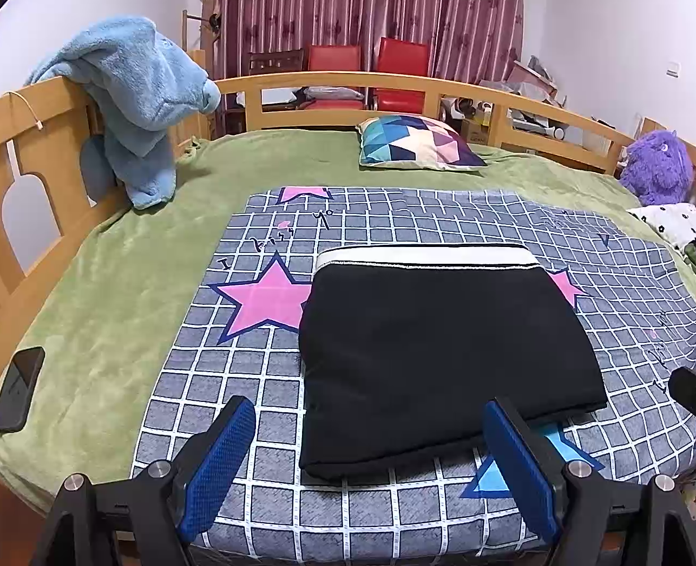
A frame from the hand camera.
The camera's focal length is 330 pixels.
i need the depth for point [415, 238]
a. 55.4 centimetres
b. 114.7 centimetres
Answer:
a.
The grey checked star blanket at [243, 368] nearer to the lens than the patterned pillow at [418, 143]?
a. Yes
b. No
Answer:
a.
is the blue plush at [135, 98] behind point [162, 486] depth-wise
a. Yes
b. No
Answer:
a.
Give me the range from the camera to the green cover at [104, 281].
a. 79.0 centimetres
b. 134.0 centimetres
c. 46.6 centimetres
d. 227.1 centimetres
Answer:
c.
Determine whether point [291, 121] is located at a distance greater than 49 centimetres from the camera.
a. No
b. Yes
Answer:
b.
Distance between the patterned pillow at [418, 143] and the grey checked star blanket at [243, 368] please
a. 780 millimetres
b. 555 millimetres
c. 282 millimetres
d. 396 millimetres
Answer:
a.
